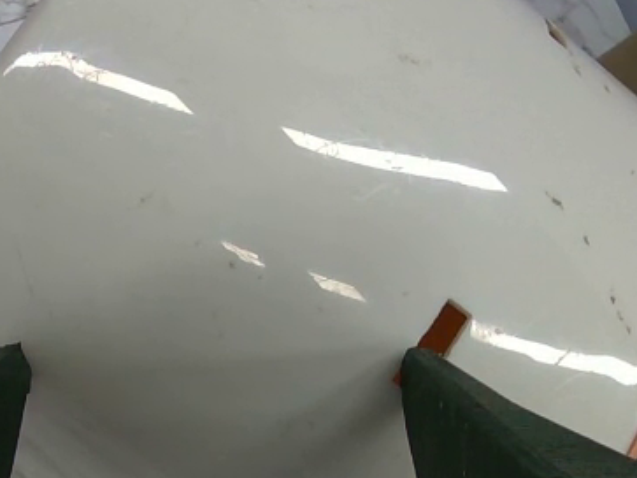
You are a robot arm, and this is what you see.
1. Tell me how far into the scene the spot at pixel (618,72) sits, measured from the camera. In centimeters, please. No need to be exact. Spell it out.
fifty-two centimetres
2. Tell me how far into the scene the spot at pixel (355,41) sits, measured from the camera. In centimeters, please. No need to be exact. Spell it out.
fifteen centimetres
3. Tell me how far into the scene the spot at pixel (106,65) sits, measured from the camera. In centimeters, please. No need to be exact. Spell it out.
thirteen centimetres
4. Tell me how far into the scene the spot at pixel (316,269) sits, measured from the camera. In centimeters, please. No need to be exact. Spell it out.
fourteen centimetres
5. Tell me how far into the scene the spot at pixel (18,340) sits, measured from the camera. In centimeters, please. No need to be exact. Spell it out.
thirteen centimetres
